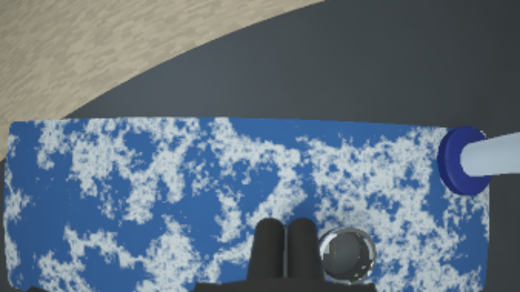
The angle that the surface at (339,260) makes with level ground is 0 degrees.
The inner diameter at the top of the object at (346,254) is 2.1 in.
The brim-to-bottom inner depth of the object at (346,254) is 1.1 in.
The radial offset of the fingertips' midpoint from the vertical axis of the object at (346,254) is 3.9 in.
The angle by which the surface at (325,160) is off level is 0 degrees.
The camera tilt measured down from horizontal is 81 degrees.
